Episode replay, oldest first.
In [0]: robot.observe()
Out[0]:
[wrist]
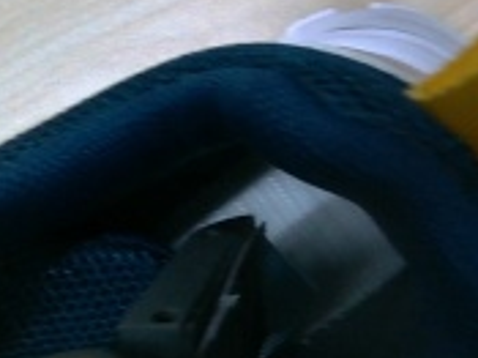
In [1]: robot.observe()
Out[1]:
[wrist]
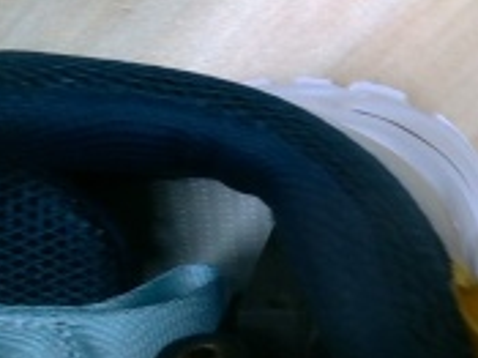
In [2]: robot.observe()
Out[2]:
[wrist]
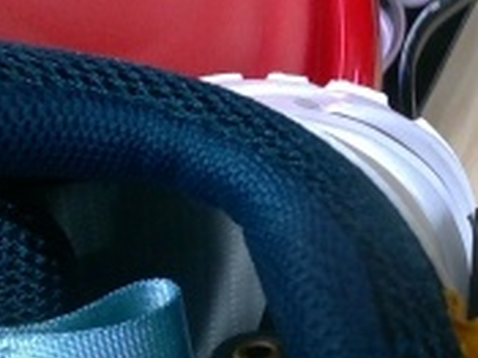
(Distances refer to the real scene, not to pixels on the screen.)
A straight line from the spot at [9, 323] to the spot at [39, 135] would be 3.3 cm long.
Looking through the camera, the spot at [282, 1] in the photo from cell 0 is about 16.1 cm away.
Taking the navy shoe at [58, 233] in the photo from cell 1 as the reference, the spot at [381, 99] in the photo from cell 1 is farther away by 5.1 cm.
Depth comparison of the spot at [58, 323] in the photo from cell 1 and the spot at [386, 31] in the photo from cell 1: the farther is the spot at [386, 31] in the photo from cell 1.
